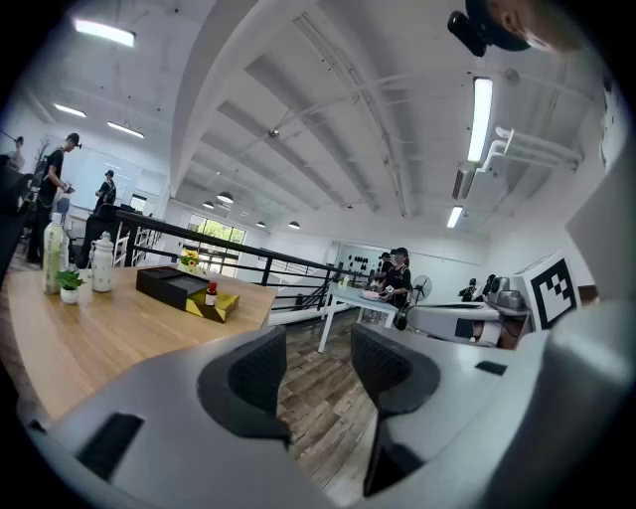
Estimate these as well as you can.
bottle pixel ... [211, 295]
